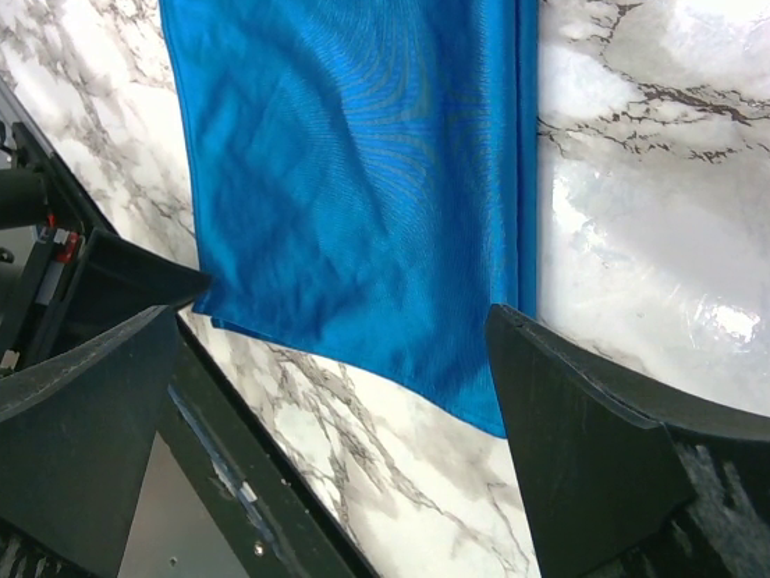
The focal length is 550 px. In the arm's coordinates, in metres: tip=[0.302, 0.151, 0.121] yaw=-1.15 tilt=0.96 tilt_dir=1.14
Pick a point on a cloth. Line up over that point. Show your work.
Cloth: at (351, 48)
Spot straight below the gripper: (497, 258)
Error right in the image ≈ -0.084 m
Error up in the image ≈ 0.088 m
Image right, in the arm's axes = (cos(yaw), sin(yaw)) = (cos(-1.15), sin(-1.15)) = (0.408, -0.913)
Image up, in the arm's axes = (-sin(yaw), cos(yaw)) = (0.913, 0.408)
Move = error right · image right + error up · image up = -0.084 · (0.408, -0.913) + 0.088 · (0.913, 0.408) = (0.046, 0.113) m
Goal = tip + move = (0.302, 0.151) + (0.046, 0.113) = (0.348, 0.264) m
Distance to move = √(0.046² + 0.113²) = 0.122 m
Lined up before moving (within 0.02 m)? 0.122 ≥ 0.02, so no
